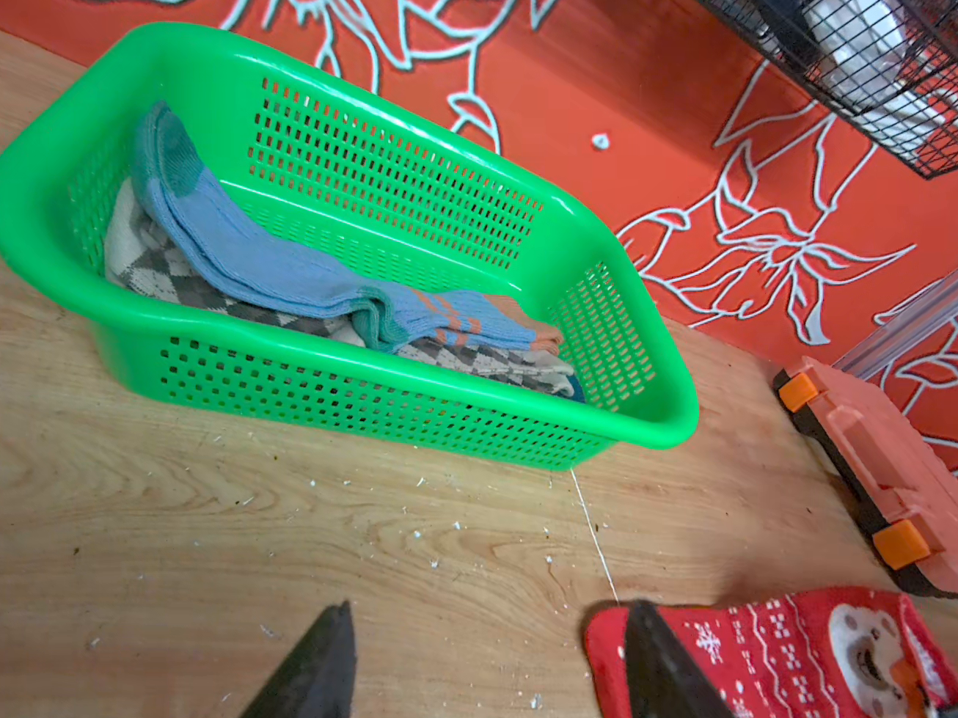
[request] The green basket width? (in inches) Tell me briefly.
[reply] Approximately 13.3 inches.
